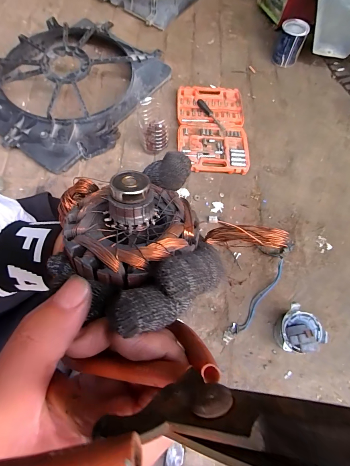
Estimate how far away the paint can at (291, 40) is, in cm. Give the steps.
Opposite edges: (299, 19), (278, 66)
Actual size ≈ 21.6 cm
Size in the image = √((299 - 278)² + (66 - 19)²) = 51 px
Focal length ≈ 270 px
Depth = focal length · actual size / size in the image = 270 · 21.6 / 51 = 114.4 cm
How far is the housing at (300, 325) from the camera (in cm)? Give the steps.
Opposite edges: (280, 318), (318, 348)
Actual size ≈ 13.2 cm
Size in the image = √((318 - 280)² + (348 - 318)²) = 48 px
Depth = focal length · actual size / size in the image = 270 · 13.2 / 48 = 74.2 cm
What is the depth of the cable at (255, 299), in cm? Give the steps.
Opposite edges: (284, 261), (223, 341)
Actual size ≈ 29.3 cm
Size in the image = √((284 - 223)² + (341 - 261)²) = 101 px
Depth = focal length · actual size / size in the image = 270 · 29.3 / 101 = 78.3 cm
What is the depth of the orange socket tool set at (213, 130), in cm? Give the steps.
Opposite edges: (211, 86), (211, 172)
Actual size ≈ 31.6 cm
Size in the image = 172 - 86 = 86 px
Depth = focal length · actual size / size in the image = 270 · 31.6 / 86 = 99.2 cm
